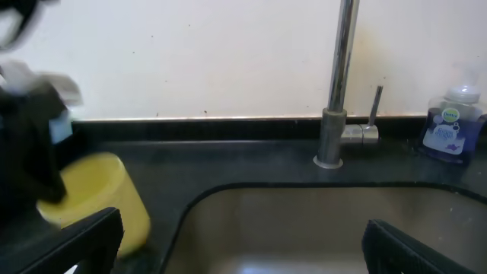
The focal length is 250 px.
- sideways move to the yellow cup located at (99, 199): 4.9 inches left.
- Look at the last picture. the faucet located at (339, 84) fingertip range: 13.2 inches.
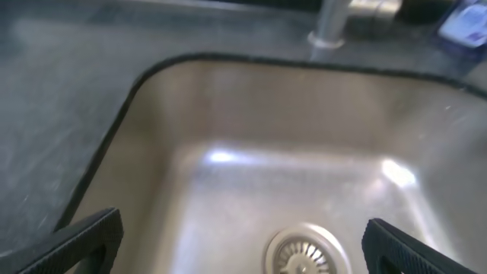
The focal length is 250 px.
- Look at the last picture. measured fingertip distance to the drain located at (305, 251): 11.4 inches.
